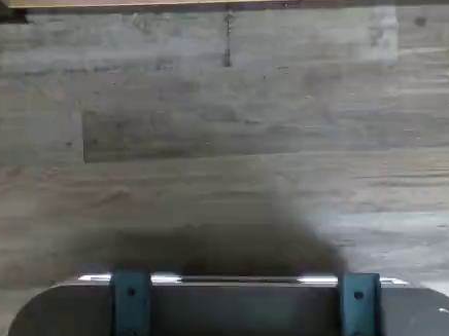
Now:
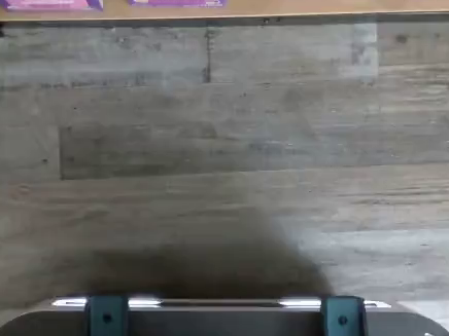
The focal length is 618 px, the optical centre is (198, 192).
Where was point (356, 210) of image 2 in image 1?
[374, 191]
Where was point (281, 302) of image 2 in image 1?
[299, 279]
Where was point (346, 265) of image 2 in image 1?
[365, 246]
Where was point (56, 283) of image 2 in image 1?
[80, 262]
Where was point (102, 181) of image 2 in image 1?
[124, 164]
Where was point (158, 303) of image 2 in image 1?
[178, 279]
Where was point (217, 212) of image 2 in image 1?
[237, 194]
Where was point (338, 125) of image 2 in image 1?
[356, 108]
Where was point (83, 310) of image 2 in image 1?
[108, 285]
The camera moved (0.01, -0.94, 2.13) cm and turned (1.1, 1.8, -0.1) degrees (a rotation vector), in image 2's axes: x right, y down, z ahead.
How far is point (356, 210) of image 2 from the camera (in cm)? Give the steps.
Same point in image 1: (374, 191)
Lens distortion: small
Corrected for the turn = (374, 191) rotated by (-1.1, -1.8, 0.1) degrees = (353, 203)
Disparity in y = 203 - 210 = -7 px, too small to triangulate
Estimated depth ~ 96.6 cm
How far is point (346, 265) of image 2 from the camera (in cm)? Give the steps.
Same point in image 1: (365, 246)
Lens distortion: small
Corrected for the turn = (365, 246) rotated by (-1.1, -1.8, 0.1) degrees = (345, 258)
Disparity in y = 258 - 265 = -7 px, too small to triangulate
Estimated depth ~ 96.4 cm
